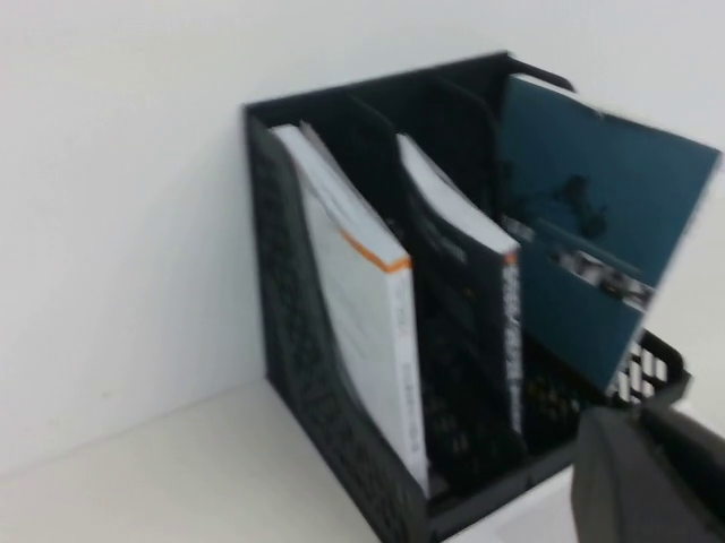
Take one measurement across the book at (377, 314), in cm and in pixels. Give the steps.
Actual size ≈ 23.0 cm
Endpoints: (329, 153), (428, 481)
Size in the image = √((428 - 329)² + (481 - 153)²) = 343 px
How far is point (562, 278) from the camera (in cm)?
56.9
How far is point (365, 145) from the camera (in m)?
0.532
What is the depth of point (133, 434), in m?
0.600
